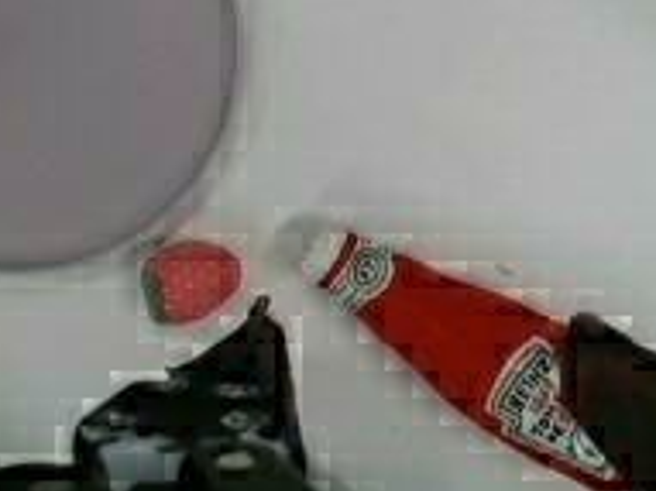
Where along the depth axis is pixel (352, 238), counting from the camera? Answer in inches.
Estimated at 23.0 inches.

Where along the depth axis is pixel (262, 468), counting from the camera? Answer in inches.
Estimated at 4.7 inches.

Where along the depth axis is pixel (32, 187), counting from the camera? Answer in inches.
Estimated at 21.9 inches.

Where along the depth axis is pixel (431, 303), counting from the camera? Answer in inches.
Estimated at 22.1 inches.

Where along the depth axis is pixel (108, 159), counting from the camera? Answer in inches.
Estimated at 22.1 inches.

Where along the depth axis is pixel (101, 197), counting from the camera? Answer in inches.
Estimated at 22.1 inches.

